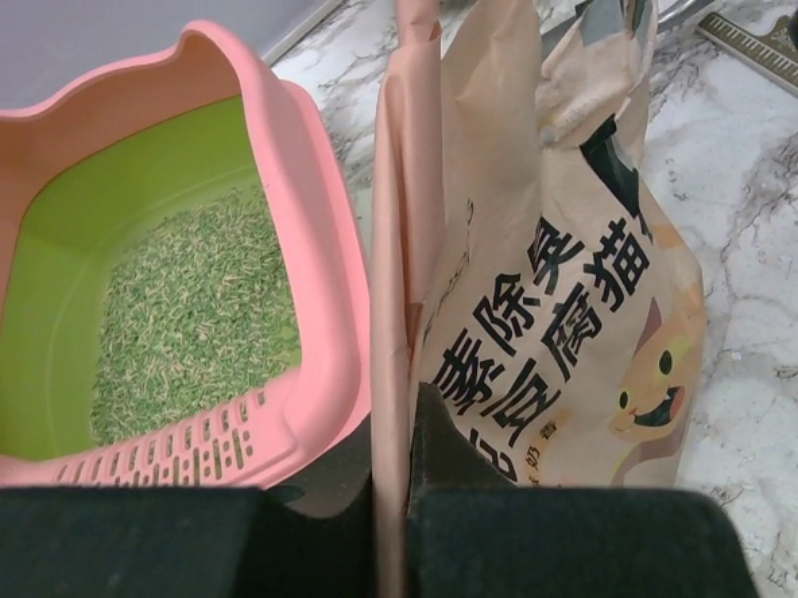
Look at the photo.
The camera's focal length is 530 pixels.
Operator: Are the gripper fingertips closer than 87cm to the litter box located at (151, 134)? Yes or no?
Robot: Yes.
